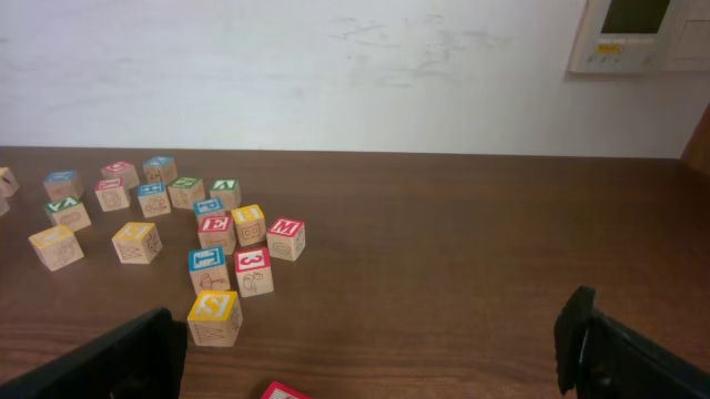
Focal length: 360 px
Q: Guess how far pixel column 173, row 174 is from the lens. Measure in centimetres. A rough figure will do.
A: 52 cm
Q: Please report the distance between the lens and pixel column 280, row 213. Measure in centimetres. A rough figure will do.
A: 46 cm
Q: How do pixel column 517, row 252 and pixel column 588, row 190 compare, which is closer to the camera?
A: Pixel column 517, row 252
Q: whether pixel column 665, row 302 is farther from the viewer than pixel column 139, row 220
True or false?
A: False
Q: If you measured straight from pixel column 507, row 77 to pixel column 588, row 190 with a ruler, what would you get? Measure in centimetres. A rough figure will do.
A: 21 cm
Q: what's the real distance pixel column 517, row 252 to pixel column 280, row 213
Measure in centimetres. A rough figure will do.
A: 28 cm
